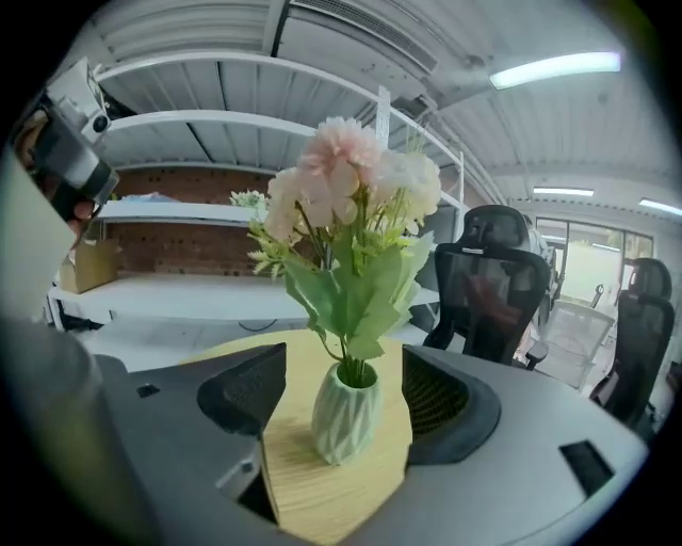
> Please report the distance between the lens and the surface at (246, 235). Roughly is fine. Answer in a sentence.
The camera is 115 centimeters from the surface at (246, 235).
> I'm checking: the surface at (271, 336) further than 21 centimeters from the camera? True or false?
true
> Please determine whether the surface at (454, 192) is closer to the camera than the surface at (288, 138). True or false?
false
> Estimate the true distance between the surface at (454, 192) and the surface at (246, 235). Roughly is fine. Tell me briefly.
188 centimeters or so.
